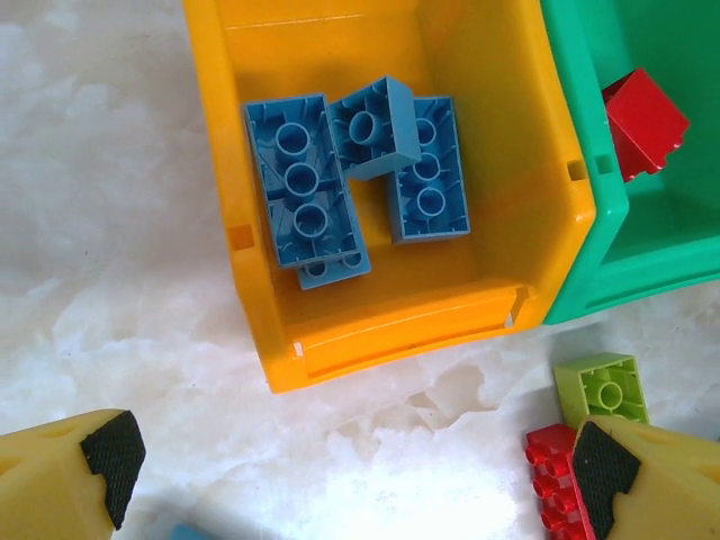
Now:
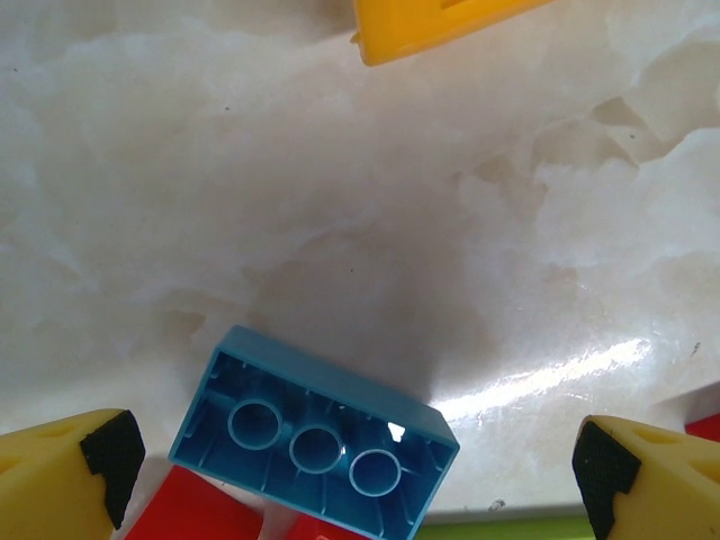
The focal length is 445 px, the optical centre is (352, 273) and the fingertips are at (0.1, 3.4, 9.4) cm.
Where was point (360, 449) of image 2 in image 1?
out of view
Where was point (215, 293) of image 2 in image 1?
[169, 499]
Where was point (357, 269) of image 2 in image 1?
[261, 487]
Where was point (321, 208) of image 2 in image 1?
[243, 447]
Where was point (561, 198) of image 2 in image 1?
[389, 449]
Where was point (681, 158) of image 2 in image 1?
[458, 428]
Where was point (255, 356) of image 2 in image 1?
out of view
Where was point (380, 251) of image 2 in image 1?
[276, 476]
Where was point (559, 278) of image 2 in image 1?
[385, 498]
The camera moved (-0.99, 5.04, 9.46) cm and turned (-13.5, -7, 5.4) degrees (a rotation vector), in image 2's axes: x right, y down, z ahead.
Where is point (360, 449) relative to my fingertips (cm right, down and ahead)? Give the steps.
In image 1: out of view, so can't triangulate
Estimated depth: about 10.9 cm
Right of the camera = (x - centre x) * depth / focal length = (360 - 352) * 10.9 / 445 = 0.2 cm
Down from the camera = (y - centre y) * depth / focal length = (449 - 273) * 10.9 / 445 = 4.3 cm
Offset = (right, down, depth) - fingertips = (0.2, 4.3, 10.9) - (0.1, 3.4, 9.4) = (0.1, 0.9, 1.5) cm
Between the fingers? maybe
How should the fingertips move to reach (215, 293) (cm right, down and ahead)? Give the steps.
In image 1: (169, 499)
Lens distortion: small
With the camera's turn undone = (169, 499) rotated by (13.5, 7, -5.4) degrees = (257, 385)
Parallax in y = 385 - 293 = 92 px
Pixels from centre = 385 - 273 = 112 px
Depth = (focal length * move down - pixels from centre * move ahead) / parallax = (445 * 5.04 - 112 * 9.46) / 92 = (2242.8 - 1059.52) / 92 = 1183.28 / 92 = 12.9 cm
Right of the camera = (x - centre x) * depth / focal length = (215 - 352) * 12.9 / 445 = -4.0 cm
Down from the camera = (y - centre y) * depth / focal length = (293 - 273) * 12.9 / 445 = 0.6 cm
Offset = (right, down, depth) - fingertips = (-4.0, 0.6, 12.9) - (0.1, 3.4, 9.4) = (-4.1, -2.8, 3.5) cm
Between the fingers? no
